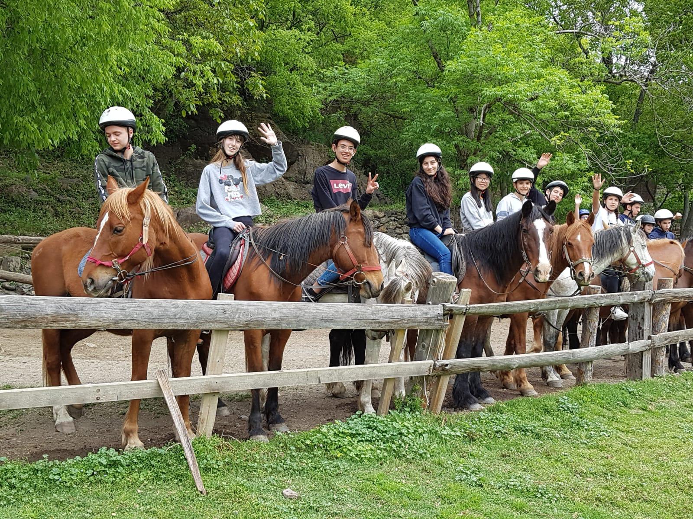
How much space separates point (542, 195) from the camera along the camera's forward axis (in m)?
8.46

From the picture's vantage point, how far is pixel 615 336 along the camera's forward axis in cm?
1002

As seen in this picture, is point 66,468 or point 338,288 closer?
point 66,468

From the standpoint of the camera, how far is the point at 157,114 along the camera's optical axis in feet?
64.2

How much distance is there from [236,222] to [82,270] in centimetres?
142

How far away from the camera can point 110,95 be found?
1013 cm

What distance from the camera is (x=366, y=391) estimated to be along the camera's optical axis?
223 inches

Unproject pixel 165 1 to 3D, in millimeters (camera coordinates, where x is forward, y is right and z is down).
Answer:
(10414, -3348, -4776)

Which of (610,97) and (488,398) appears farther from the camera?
(610,97)

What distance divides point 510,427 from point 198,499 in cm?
303

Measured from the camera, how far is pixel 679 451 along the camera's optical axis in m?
4.94

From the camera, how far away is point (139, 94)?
38.1ft

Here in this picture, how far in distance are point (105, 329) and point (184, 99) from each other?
12.2 m

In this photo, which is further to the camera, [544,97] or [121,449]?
[544,97]

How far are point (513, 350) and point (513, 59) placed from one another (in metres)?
9.62

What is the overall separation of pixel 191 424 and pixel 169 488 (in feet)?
4.56

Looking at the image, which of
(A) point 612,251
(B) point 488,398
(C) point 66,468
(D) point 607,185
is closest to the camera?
(C) point 66,468

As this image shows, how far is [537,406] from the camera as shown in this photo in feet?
19.4

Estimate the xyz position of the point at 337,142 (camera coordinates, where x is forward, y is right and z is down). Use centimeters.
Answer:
(637, -11, -133)

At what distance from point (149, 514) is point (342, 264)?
8.26ft

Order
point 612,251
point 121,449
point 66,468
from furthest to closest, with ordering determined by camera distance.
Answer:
point 612,251, point 121,449, point 66,468

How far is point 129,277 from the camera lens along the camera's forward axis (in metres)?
4.18

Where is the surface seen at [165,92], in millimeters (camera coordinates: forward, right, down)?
(16609, -5340, -4931)
